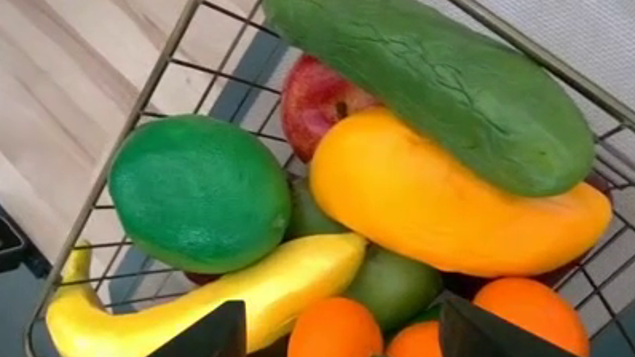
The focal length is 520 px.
how far forward must the claw go to be level with the cucumber at x=466, y=90 -> About 2.8 inches.
I'd like the distance from the camera to the round green fruit at x=200, y=193. -> About 8.2 inches.
In the picture from the camera on the wrist, what's the up/down difference between the cucumber at x=466, y=90 and the gripper's direction line? -> 1.6 inches up.
